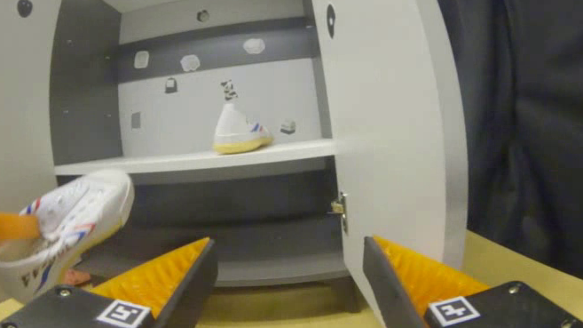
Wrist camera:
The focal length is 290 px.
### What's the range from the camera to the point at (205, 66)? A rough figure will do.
about 24 in

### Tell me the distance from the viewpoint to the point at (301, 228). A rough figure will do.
about 23 in

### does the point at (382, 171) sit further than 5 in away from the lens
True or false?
true

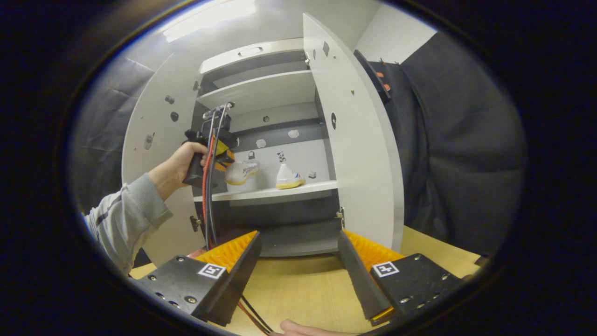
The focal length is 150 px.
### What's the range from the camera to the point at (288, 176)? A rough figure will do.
about 16 in

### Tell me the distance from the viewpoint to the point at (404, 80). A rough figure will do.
about 29 in

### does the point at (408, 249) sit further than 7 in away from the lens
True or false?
true

